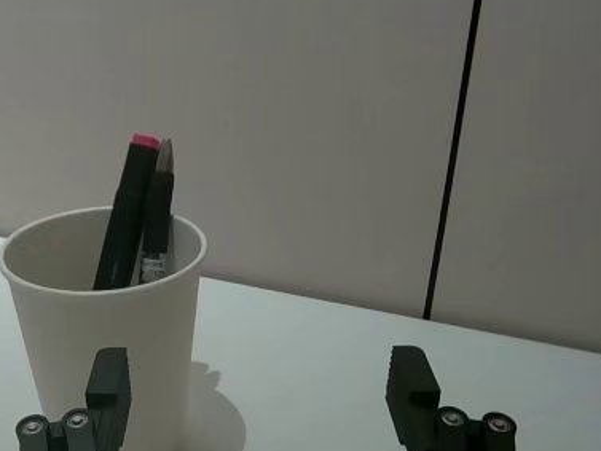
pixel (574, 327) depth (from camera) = 427mm
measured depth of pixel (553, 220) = 405mm
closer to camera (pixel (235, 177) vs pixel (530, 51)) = Pixel (530, 51)
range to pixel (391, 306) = 455mm
